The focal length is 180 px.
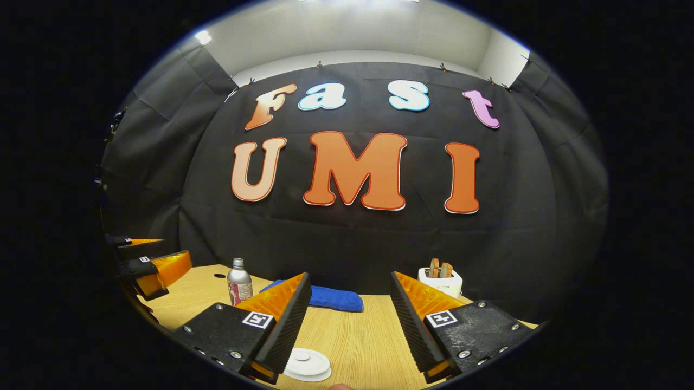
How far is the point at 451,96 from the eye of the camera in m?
0.58

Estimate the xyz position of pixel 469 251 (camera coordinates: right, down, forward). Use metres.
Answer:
(0.460, 0.226, 0.511)

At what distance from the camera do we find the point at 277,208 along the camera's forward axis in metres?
0.64

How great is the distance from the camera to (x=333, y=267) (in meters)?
0.60

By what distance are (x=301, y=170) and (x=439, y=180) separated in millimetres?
517

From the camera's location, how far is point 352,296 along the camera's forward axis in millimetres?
541

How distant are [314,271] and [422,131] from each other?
74.6 cm

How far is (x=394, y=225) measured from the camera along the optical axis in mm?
578

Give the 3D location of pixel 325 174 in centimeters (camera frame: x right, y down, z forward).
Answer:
(-8.6, -10.4, 62.9)

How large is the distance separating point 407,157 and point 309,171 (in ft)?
1.22

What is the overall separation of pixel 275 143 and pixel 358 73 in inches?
24.27

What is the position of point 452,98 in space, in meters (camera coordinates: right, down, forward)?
(0.491, -0.537, 0.575)

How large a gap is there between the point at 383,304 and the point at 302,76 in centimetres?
133.8

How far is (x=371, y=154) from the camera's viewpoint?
0.61 m

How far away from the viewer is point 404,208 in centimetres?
57.6

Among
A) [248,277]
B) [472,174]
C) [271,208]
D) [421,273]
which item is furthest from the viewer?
[271,208]

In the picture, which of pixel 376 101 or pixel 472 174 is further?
pixel 376 101

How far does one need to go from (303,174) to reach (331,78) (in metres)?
0.64

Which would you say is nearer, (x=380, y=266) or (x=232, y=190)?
(x=380, y=266)

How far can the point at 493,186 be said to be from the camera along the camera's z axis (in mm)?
498

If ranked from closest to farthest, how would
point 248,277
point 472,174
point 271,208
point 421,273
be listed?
point 248,277 → point 421,273 → point 472,174 → point 271,208

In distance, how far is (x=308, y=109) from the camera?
2.259 feet

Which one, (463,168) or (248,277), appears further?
(463,168)
